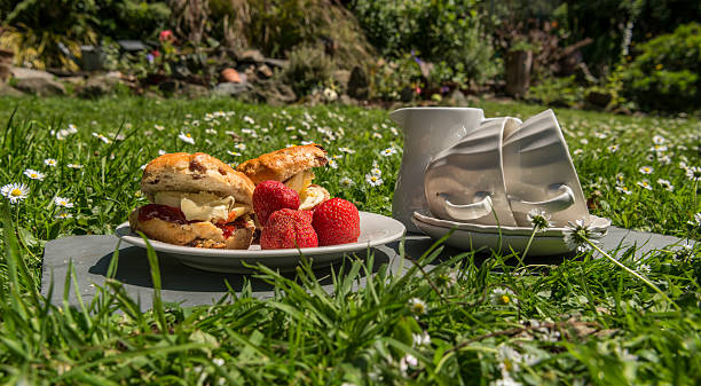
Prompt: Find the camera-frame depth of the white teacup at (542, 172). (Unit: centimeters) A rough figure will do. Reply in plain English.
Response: Around 44 cm.

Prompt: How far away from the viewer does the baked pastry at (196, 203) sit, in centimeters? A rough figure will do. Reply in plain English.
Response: Estimated at 43 cm.

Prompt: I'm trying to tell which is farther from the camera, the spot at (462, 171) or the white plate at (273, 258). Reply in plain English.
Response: That would be the spot at (462, 171).

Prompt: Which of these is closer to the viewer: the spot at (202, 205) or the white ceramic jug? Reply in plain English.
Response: Pretty sure it's the spot at (202, 205).

